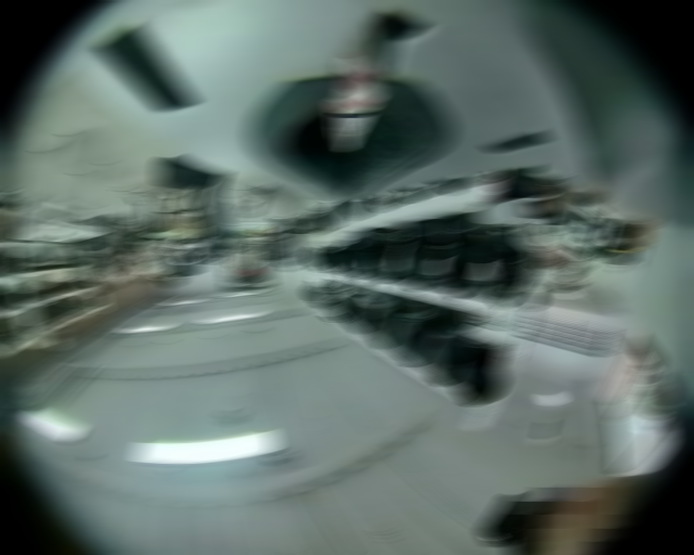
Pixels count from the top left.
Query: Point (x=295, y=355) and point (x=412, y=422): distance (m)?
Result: 2.01 metres
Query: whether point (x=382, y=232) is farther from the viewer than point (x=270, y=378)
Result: No
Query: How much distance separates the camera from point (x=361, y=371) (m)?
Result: 2.20 metres
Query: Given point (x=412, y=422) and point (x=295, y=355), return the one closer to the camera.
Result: Point (x=412, y=422)
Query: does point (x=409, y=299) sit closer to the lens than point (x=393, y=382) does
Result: Yes
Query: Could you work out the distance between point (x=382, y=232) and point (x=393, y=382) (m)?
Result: 1.89 metres
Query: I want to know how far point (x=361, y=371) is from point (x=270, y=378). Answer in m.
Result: 1.31 metres
